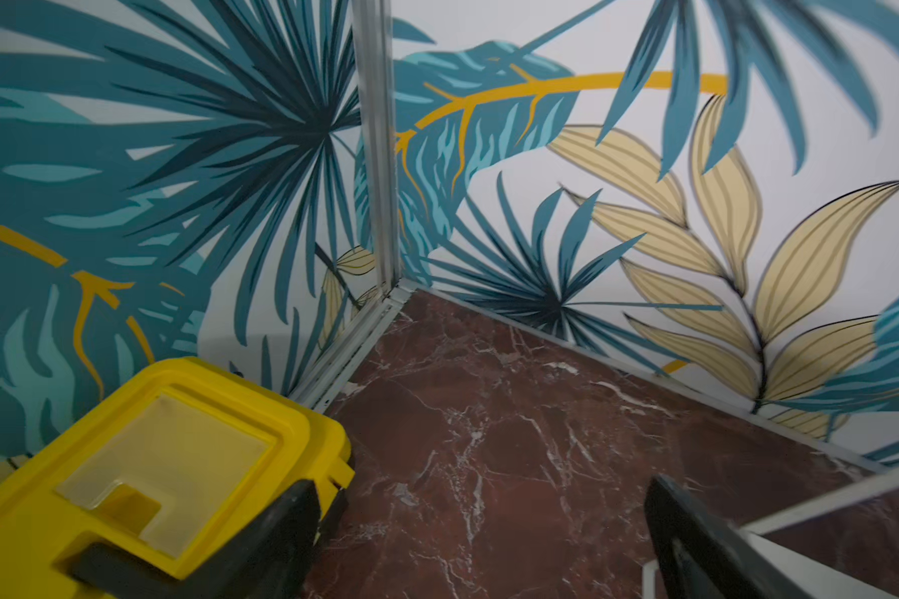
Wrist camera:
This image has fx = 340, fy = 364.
claw tip to the yellow toolbox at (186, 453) distance: 24.3 centimeters
